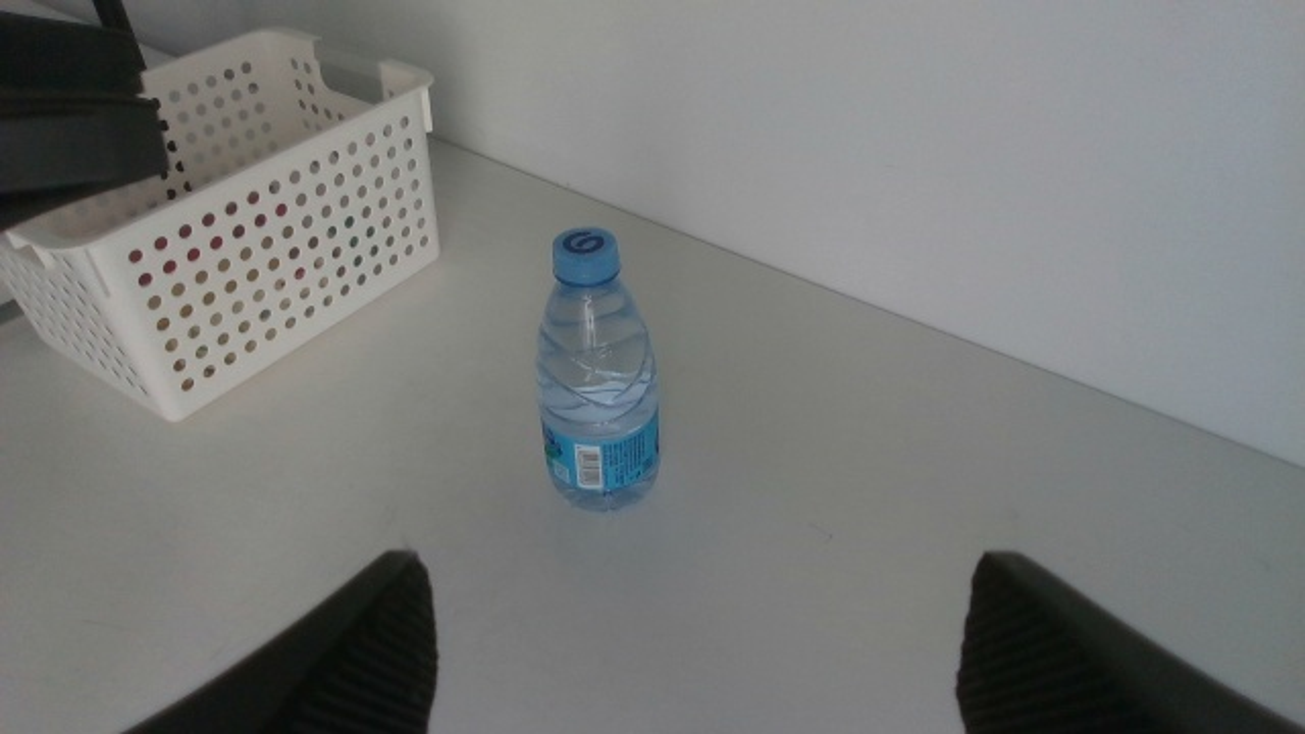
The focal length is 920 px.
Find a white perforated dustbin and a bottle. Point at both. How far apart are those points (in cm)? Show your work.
White perforated dustbin: at (225, 215), depth ~ 54.2 cm
Bottle: at (598, 376), depth ~ 46.0 cm
Offset across the image ~ 24.1 cm
Depth offset = 54.2 - 46.0 = 8.2 cm
Straight-line distance = sqrt(offset across the image**2 + depth offset**2) = sqrt(24.1**2 + 8.2**2) = 25.5 cm
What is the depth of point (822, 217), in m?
0.658
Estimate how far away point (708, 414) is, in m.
0.591
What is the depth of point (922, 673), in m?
0.448
